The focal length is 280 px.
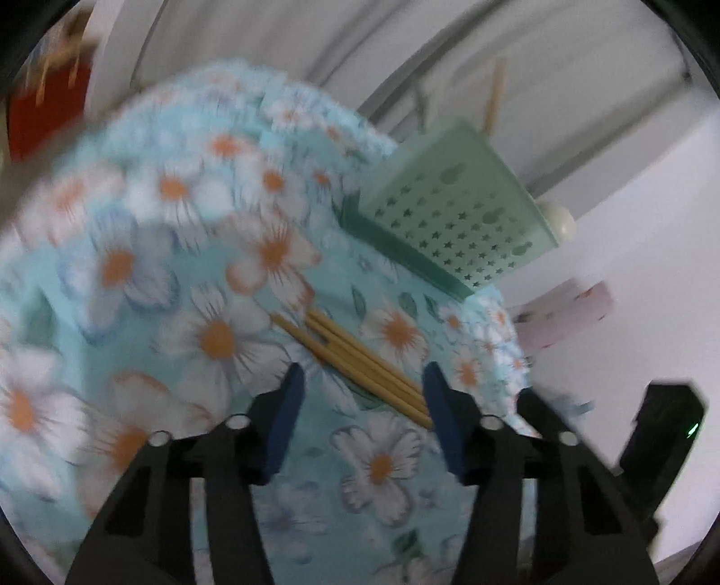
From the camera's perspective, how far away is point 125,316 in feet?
0.299

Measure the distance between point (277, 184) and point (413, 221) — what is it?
118mm

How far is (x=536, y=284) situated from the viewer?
1.425 metres

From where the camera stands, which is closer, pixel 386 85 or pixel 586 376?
pixel 386 85

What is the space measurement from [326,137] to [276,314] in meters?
0.225

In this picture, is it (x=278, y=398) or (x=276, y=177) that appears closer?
(x=278, y=398)

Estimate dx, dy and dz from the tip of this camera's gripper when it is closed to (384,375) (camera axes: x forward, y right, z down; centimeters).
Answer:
(4.5, 1.6, 1.2)

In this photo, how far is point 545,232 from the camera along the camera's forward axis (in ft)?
0.717

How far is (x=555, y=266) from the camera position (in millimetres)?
1292

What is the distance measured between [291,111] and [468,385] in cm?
34.3

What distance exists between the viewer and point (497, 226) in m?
0.223

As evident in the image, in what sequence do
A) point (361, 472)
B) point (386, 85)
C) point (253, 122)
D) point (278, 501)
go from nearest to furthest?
point (278, 501), point (361, 472), point (253, 122), point (386, 85)

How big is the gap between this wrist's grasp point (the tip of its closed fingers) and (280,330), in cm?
4.9

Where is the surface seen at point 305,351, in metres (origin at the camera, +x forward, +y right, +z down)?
(0.151, -0.030, 0.027)

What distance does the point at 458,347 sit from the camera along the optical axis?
0.863ft

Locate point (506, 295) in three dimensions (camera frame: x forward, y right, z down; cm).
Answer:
(151.4, 88.8, -4.5)

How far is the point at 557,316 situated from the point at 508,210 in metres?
1.484

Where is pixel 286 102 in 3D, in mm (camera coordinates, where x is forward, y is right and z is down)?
(254, -85, -234)

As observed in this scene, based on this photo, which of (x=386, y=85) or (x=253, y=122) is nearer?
(x=253, y=122)

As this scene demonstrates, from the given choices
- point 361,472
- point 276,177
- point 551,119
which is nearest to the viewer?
point 361,472

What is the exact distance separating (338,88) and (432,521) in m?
1.149

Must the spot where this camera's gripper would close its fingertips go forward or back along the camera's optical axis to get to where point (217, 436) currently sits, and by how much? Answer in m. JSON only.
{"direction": "back", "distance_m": 0.064}

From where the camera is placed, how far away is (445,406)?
0.291 feet

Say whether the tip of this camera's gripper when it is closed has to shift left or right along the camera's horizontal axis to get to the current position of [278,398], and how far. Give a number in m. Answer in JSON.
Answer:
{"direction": "left", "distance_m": 0.028}

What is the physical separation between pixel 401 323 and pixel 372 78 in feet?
3.233

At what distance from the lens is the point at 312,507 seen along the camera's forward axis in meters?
0.108

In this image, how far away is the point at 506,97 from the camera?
88.1 centimetres
